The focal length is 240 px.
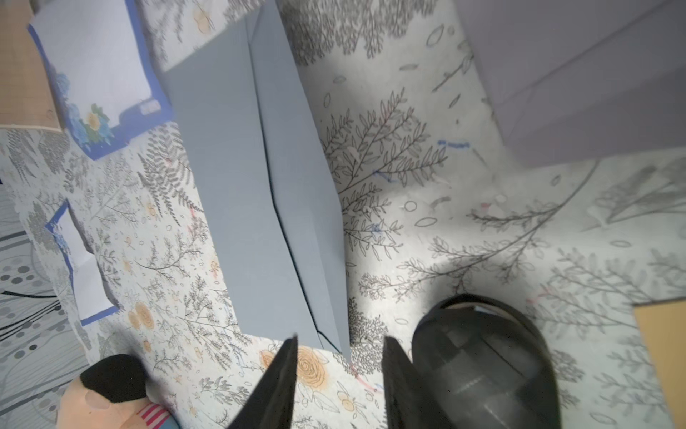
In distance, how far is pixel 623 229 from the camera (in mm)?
97

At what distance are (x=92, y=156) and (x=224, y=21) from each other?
0.24 metres

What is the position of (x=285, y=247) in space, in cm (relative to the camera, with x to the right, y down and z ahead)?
(-4.1, 2.3, 17.9)

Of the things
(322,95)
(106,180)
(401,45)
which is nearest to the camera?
(401,45)

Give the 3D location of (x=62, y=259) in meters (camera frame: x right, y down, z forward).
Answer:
(-0.477, 0.071, 0.412)

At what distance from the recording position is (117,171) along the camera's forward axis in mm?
261

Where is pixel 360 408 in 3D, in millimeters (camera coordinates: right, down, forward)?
(16, 141, 187)

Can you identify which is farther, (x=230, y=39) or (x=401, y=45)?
(x=230, y=39)

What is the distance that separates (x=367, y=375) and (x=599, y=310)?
13.8 centimetres

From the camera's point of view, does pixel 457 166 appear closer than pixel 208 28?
Yes

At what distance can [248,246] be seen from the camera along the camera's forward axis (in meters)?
0.20

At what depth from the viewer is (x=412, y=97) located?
0.388 feet

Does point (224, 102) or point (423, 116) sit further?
point (224, 102)

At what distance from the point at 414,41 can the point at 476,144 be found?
53 mm

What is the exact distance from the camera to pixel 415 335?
12.4 cm

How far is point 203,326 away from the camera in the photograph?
26.1 centimetres

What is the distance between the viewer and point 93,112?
0.24 metres

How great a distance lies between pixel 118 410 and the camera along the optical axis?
0.32 meters

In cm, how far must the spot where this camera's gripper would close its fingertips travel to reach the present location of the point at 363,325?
7.5

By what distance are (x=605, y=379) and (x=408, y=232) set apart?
0.354 ft

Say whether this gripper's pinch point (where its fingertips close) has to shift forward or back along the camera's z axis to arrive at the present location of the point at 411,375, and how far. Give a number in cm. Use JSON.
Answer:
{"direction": "back", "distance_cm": 2.3}

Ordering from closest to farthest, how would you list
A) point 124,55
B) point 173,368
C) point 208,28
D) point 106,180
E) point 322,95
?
point 322,95, point 208,28, point 124,55, point 106,180, point 173,368

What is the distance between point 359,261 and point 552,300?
0.320 feet

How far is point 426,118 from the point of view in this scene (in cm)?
11.8

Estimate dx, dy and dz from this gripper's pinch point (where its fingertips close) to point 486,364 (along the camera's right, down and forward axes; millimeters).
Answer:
(61, 8, 6)

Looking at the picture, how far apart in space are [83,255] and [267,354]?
352 mm

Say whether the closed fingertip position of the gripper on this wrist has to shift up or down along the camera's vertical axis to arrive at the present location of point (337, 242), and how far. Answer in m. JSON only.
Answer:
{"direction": "up", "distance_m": 0.034}
